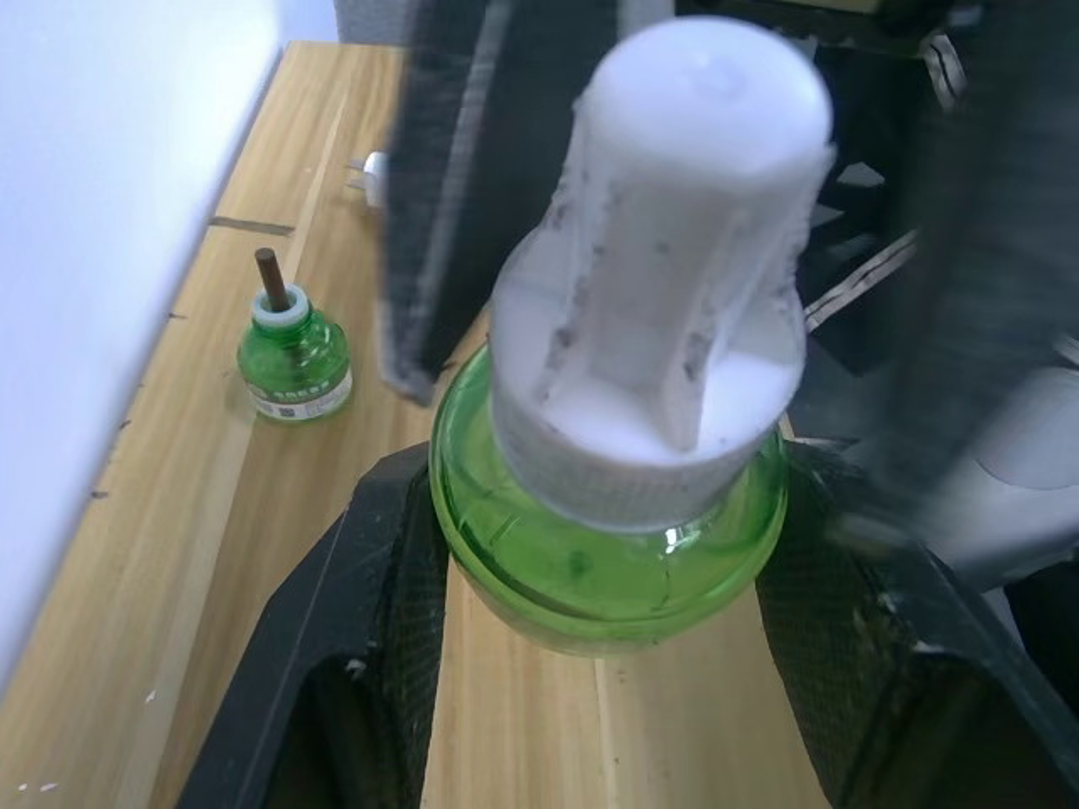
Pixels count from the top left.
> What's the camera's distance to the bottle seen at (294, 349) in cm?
27 centimeters
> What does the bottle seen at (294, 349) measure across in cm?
4 centimeters
